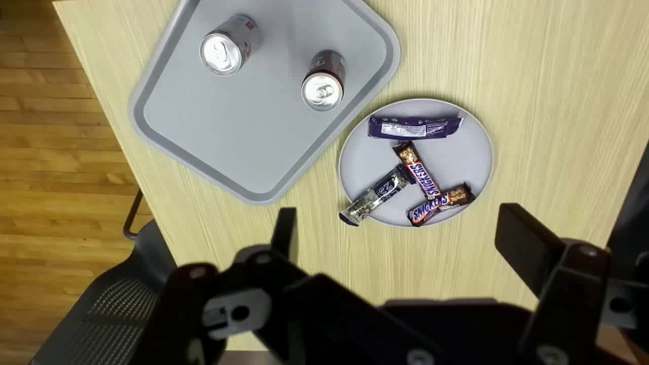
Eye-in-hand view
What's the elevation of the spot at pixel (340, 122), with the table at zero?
about 17 mm
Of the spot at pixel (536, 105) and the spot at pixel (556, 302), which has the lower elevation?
the spot at pixel (536, 105)
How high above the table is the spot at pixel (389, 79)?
about 17 mm
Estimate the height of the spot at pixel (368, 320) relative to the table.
about 522 mm
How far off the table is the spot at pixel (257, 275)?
about 502 mm
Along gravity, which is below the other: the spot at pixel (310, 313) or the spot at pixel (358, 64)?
the spot at pixel (358, 64)
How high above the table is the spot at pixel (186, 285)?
about 509 mm
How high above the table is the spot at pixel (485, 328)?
about 519 mm
